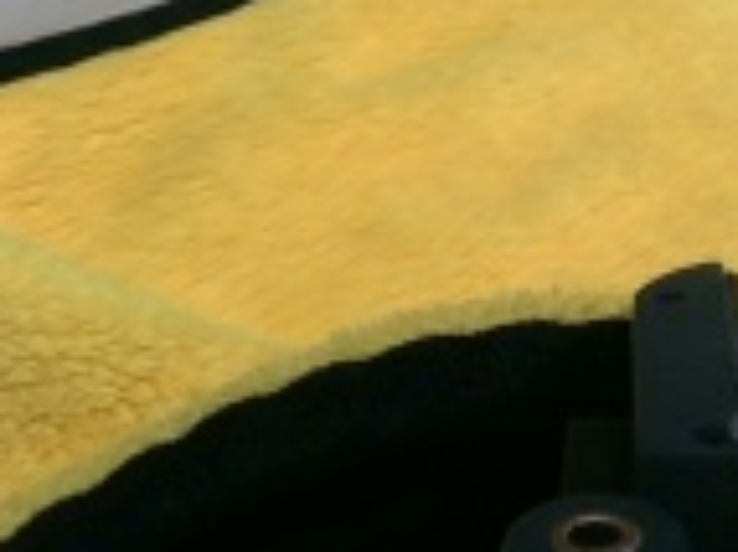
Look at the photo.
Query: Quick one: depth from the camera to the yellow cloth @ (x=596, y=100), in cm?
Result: 22 cm
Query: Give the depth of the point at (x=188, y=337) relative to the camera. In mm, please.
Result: 173 mm
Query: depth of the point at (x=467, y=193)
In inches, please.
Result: 8 in
